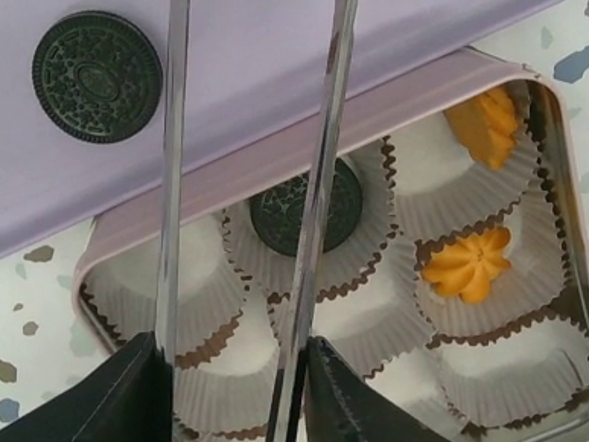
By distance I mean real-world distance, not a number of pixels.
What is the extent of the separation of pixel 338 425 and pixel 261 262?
0.157 meters

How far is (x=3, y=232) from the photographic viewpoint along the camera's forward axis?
24.2 cm

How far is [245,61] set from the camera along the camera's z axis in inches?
9.04

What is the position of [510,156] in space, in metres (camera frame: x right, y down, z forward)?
(0.083, -0.025, 0.234)

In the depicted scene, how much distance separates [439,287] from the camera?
0.884 feet

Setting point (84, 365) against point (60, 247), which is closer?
point (60, 247)

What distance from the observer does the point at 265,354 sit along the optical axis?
0.261 meters

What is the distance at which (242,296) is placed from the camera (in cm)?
24.1

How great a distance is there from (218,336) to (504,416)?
153 mm

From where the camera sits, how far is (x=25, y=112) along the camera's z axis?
22.4 cm

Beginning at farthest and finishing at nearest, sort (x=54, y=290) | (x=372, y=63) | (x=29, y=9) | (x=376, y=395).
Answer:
(x=54, y=290) → (x=372, y=63) → (x=29, y=9) → (x=376, y=395)

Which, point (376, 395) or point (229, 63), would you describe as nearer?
point (376, 395)

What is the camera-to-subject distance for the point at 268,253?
248mm

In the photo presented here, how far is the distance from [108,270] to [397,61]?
0.471ft

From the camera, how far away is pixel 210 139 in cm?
24.0

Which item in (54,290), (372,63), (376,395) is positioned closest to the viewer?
(376,395)

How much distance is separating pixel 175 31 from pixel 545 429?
0.247 m

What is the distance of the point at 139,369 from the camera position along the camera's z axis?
0.368ft

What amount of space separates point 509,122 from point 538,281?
0.088 metres

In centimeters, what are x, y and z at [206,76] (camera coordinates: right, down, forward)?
(-3.4, -5.5, 23.0)

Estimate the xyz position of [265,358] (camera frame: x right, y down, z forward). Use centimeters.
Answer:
(-1.3, 6.2, 26.6)

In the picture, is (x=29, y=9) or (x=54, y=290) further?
(x=54, y=290)

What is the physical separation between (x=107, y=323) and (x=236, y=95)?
4.03 inches
